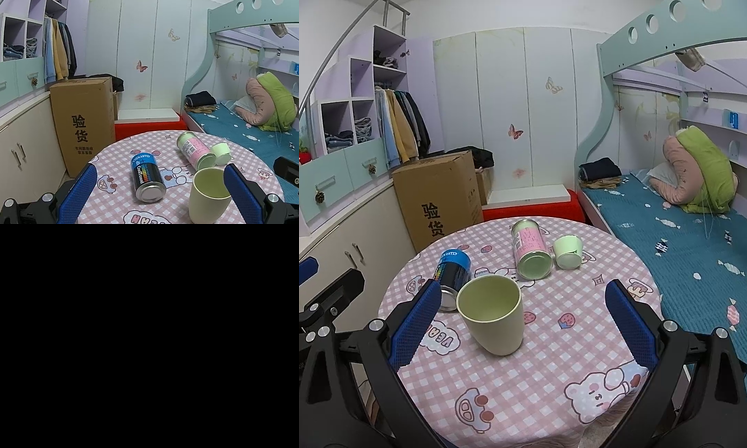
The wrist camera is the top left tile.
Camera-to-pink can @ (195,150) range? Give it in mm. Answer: 417 millimeters
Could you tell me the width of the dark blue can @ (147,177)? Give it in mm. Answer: 61 millimeters
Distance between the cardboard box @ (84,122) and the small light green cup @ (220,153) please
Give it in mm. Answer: 976 millimeters
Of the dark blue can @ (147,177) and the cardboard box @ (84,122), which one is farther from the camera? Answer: The cardboard box
